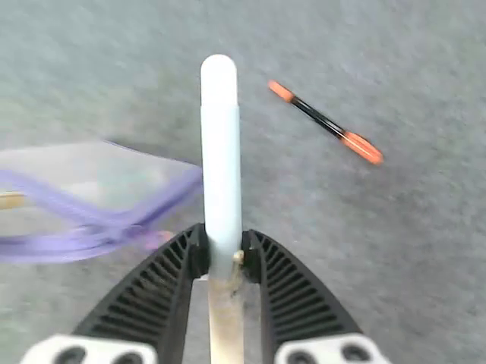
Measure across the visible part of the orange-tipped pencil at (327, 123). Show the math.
True span ≈ 14.6 cm
Endpoints: (268, 84), (382, 160)
Apparent span = sqrt((382 - 268)^2 + (160 - 84)^2) = 137 px
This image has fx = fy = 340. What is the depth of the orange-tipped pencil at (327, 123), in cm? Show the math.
Depth = focal length * true span / apparent span = 340 * 14.6 / 137 = 36.2 cm
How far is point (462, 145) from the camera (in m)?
0.344
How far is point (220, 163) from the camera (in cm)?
12.1
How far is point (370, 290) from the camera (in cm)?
31.6
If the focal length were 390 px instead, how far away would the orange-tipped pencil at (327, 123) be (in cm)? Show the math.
Depth = focal length * true span / apparent span = 390 * 14.6 / 137 = 41.6 cm
